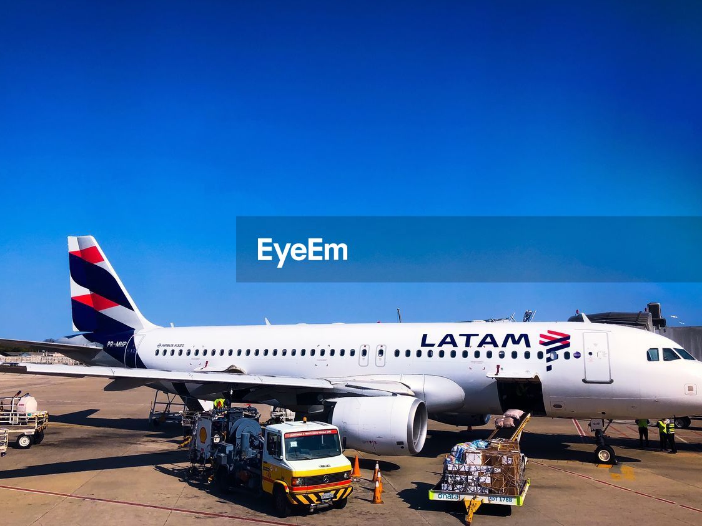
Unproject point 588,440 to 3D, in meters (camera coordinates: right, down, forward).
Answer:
(10.79, 8.08, 26.05)

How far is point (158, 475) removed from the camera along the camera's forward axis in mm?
17986

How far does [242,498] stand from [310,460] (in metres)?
2.96

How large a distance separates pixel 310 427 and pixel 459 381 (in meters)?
8.59

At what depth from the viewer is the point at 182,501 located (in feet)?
48.9

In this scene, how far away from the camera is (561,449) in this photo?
916 inches

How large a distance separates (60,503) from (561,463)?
52.0ft

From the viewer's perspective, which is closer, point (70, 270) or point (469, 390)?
point (469, 390)

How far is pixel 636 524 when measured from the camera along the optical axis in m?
13.1

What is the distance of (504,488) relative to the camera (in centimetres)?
1373

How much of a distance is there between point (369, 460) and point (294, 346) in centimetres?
682

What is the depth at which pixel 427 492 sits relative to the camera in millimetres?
15915

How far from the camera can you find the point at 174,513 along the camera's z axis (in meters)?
13.8

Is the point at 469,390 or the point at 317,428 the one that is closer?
the point at 317,428

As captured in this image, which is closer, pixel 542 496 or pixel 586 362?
pixel 542 496

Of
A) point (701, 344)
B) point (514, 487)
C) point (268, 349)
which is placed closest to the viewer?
point (514, 487)

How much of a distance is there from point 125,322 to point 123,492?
16.2m

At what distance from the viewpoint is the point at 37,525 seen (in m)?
13.0

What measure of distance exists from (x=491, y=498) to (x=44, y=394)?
4656cm

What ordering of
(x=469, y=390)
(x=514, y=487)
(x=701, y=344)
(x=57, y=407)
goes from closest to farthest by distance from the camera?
(x=514, y=487)
(x=469, y=390)
(x=701, y=344)
(x=57, y=407)

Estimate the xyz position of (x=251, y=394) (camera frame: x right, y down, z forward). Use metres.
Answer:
(-3.90, 5.15, 22.51)

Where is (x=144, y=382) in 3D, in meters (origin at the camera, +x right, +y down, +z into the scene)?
(-6.96, 4.03, 19.40)

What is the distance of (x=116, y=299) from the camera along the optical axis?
30.6 meters
